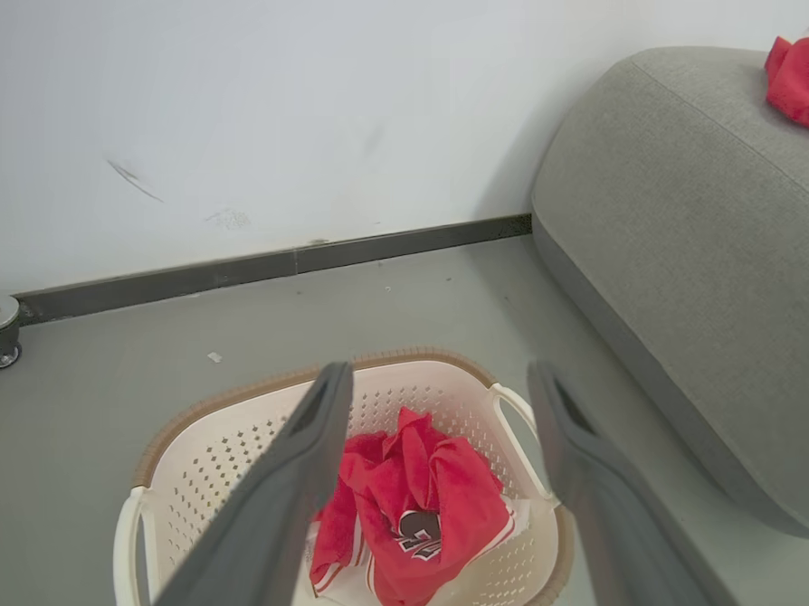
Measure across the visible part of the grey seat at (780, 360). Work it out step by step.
True span: about 43.1 cm
Edge pixels: (780, 117), (780, 529)
Span in the image = 529 - 117 = 412 px
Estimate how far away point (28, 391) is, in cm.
46.5
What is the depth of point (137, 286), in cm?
54.5
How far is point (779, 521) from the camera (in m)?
0.468
